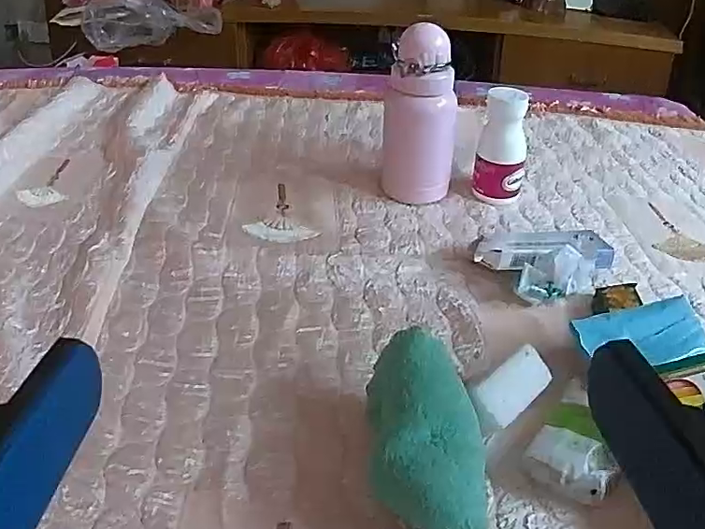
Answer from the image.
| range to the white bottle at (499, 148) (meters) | 0.53 |
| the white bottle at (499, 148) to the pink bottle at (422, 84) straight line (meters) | 0.10 |
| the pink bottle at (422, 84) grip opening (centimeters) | 7 |
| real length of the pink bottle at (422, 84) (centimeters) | 17 |
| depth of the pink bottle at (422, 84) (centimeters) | 50 |
